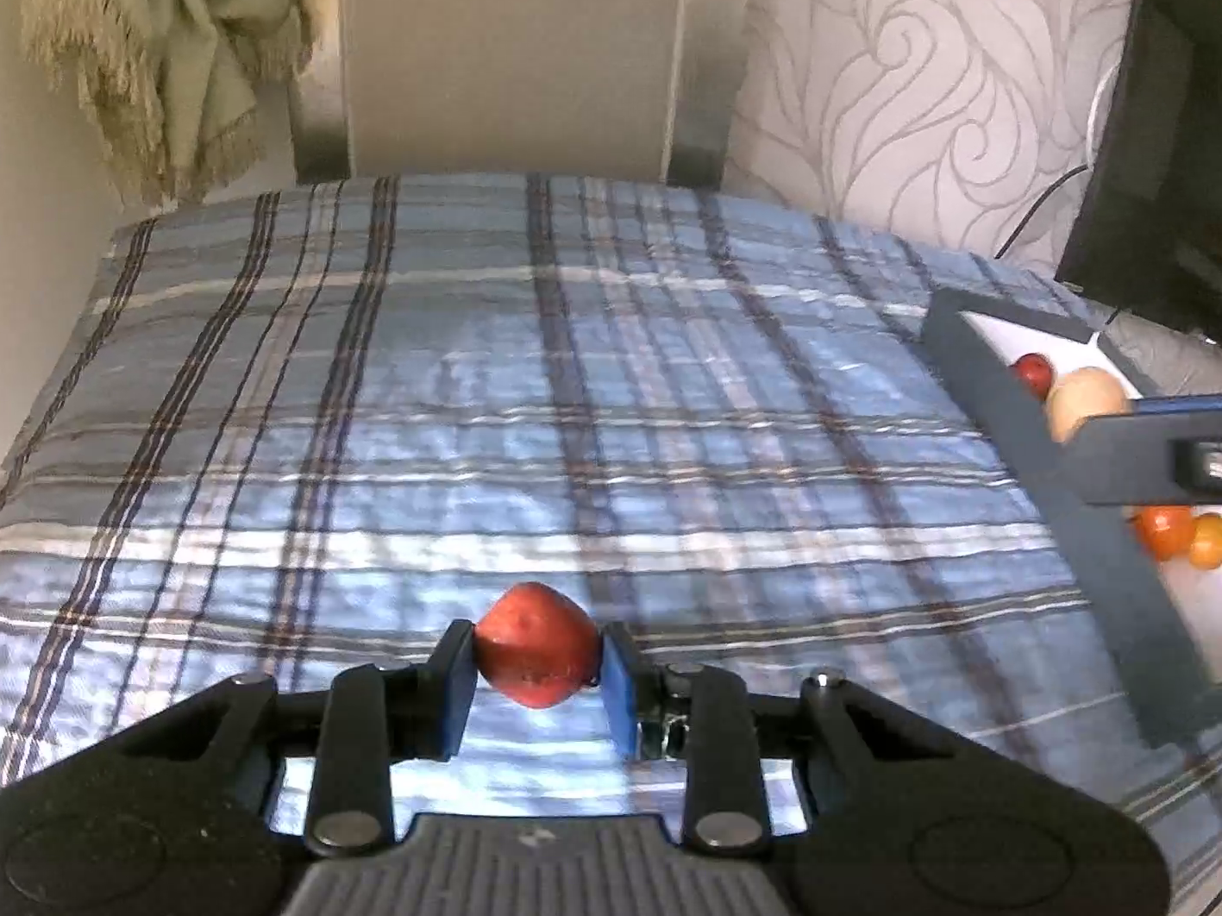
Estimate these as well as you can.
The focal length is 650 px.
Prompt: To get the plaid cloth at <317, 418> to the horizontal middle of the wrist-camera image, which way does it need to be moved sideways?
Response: Right.

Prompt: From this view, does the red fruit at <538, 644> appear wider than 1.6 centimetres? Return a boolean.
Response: True

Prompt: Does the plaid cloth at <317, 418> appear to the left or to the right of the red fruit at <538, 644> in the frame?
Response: Left.

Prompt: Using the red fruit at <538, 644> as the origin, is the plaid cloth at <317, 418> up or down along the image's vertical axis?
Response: Up.

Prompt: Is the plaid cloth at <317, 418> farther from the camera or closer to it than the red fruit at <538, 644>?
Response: Farther.

